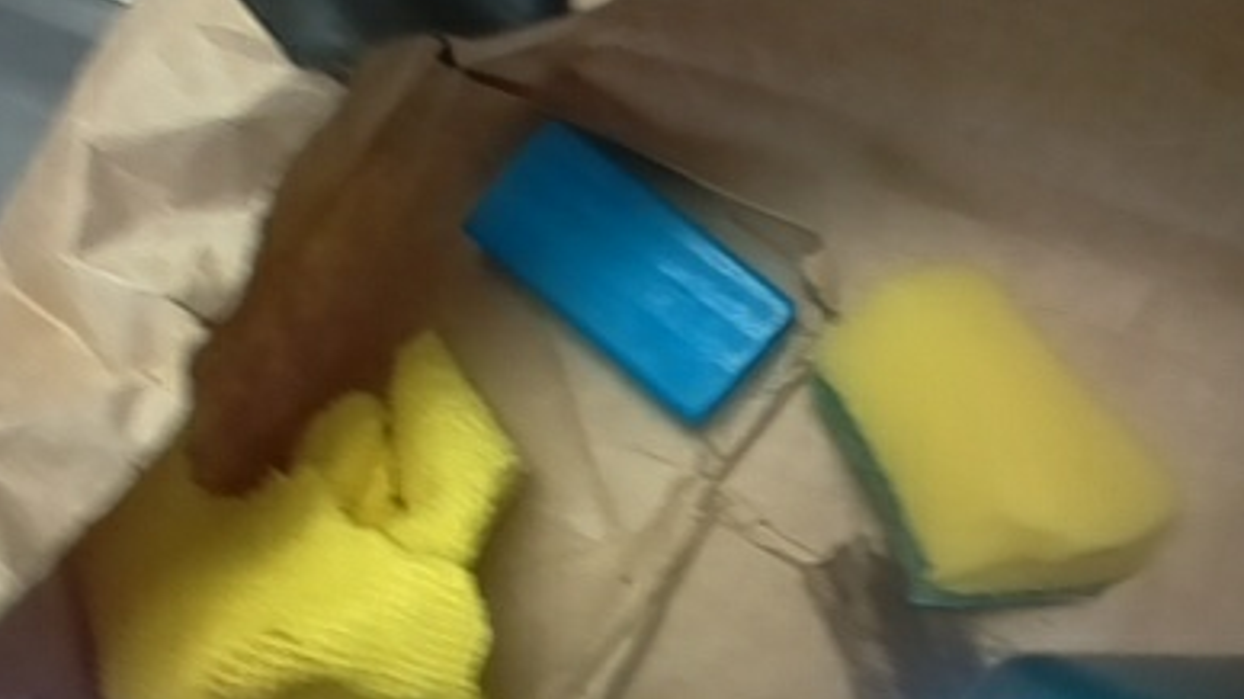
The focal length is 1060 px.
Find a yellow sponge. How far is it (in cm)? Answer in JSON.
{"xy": [985, 440], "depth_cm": 16.3}
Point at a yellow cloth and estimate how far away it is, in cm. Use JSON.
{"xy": [322, 601], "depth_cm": 15.8}
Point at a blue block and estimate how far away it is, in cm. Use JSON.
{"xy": [626, 270], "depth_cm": 20.1}
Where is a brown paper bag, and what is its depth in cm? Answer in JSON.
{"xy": [1168, 27], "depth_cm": 15.6}
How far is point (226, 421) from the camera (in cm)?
22.3
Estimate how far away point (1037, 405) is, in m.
0.164
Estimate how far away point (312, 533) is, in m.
0.167
